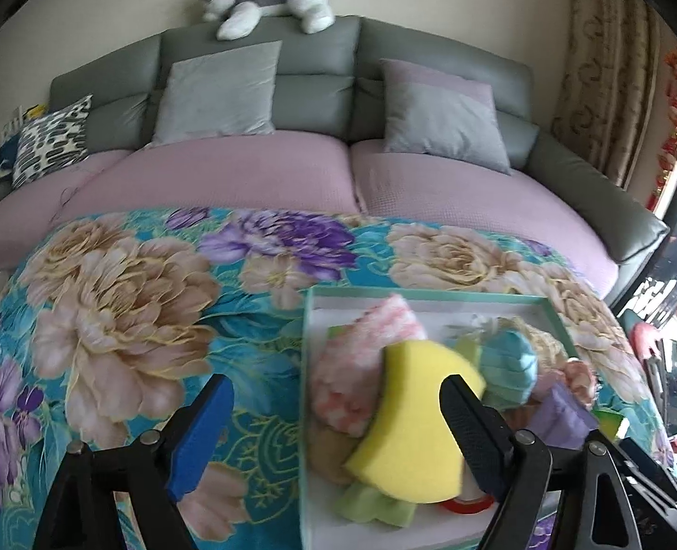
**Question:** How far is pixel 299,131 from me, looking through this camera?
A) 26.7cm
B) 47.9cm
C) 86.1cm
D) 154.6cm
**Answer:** C

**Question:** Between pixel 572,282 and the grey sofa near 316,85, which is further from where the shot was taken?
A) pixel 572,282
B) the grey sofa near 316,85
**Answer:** B

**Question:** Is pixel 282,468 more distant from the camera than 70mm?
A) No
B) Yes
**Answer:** B

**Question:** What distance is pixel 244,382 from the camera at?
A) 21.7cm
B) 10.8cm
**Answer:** A

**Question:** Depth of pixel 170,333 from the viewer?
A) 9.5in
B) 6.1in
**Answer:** A

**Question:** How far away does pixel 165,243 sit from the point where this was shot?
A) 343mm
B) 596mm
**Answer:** A

